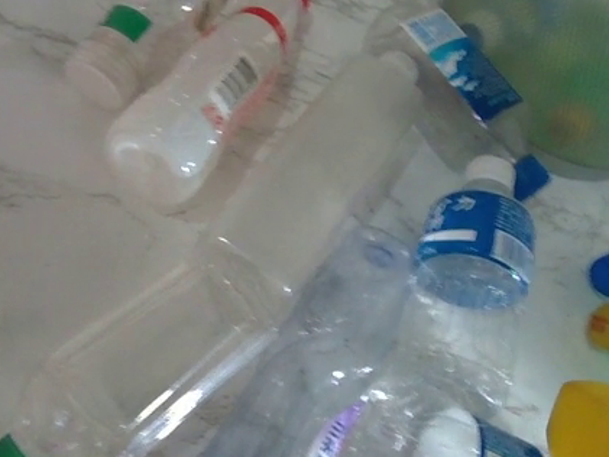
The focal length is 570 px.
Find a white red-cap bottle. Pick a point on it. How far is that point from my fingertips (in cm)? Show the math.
Where the fingertips would meet: at (265, 408), depth ~ 9.5 cm
White red-cap bottle: at (164, 148), depth ~ 28.1 cm
Ahead = object depth - fingertip depth = 28.1 - 9.5 = 18.6 cm
Right of the fingertips ~ -4.8 cm
Down from the fingertips ~ -7.1 cm
Total distance = sqrt(ahead**2 + right**2 + down**2) = sqrt(18.6**2 + (-4.8)**2 + (-7.1)**2) = 20.5 cm
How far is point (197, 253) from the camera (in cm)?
27.4
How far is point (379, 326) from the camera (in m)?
0.299
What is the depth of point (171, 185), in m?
0.292
